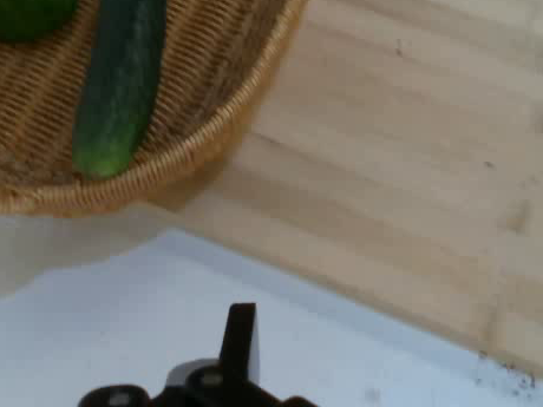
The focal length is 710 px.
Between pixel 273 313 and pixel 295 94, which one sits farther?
pixel 295 94

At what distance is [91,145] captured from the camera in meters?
0.359

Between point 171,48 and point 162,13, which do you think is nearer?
point 162,13

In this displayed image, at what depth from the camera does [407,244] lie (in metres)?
0.429

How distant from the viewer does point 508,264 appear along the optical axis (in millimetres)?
421

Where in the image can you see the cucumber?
(123, 47)

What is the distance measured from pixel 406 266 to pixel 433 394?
0.244 feet

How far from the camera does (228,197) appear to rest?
446mm

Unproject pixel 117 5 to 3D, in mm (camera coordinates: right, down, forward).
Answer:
(-86, -111, 401)

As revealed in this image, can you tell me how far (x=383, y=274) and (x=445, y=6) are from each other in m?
0.201

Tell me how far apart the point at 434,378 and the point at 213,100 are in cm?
21.8

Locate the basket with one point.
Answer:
[246,71]

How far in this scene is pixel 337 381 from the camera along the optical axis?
401 millimetres

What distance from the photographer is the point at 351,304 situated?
417 mm

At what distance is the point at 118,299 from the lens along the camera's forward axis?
431 millimetres

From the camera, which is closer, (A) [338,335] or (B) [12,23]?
(A) [338,335]

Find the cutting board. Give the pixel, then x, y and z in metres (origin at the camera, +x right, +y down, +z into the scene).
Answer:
(469,152), at (0.125, -0.032, 0.451)

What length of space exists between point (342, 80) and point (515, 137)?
116mm

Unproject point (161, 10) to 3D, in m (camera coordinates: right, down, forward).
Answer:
(-0.063, -0.111, 0.409)

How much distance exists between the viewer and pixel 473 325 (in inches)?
16.06
